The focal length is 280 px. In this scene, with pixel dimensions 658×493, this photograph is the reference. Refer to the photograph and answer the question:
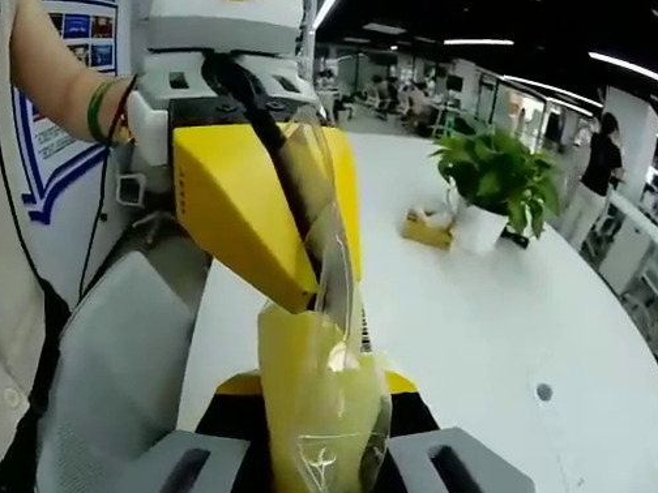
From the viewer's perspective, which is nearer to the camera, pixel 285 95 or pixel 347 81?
pixel 285 95

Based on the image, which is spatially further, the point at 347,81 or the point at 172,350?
the point at 347,81

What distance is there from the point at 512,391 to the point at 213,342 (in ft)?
1.697

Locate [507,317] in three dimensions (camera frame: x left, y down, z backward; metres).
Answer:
(-0.382, 0.151, -0.485)

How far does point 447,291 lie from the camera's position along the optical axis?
0.545 meters

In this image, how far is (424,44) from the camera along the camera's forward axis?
4334mm

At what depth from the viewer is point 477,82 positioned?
435.4cm

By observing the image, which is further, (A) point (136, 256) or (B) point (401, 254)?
(B) point (401, 254)

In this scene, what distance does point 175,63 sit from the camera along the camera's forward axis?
8.3 cm

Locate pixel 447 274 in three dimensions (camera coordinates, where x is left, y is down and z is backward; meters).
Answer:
(-0.272, 0.064, -0.590)

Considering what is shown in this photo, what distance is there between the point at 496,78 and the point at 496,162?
18.849 ft

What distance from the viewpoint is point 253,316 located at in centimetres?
46.2

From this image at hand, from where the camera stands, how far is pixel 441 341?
441 millimetres

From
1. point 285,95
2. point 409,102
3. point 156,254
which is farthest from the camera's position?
point 409,102

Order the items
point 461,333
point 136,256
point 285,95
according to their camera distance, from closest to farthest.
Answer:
point 285,95 → point 136,256 → point 461,333

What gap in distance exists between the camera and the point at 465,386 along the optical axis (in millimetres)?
364

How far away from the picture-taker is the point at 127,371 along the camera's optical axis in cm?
27.7

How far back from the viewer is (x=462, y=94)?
4.611 m

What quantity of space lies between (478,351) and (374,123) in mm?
5639

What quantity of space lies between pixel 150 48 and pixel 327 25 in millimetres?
6216

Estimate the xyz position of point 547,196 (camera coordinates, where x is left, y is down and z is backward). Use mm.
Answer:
(-524, -120, -497)

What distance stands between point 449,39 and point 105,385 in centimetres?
640.8

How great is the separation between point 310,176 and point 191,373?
1.364 ft
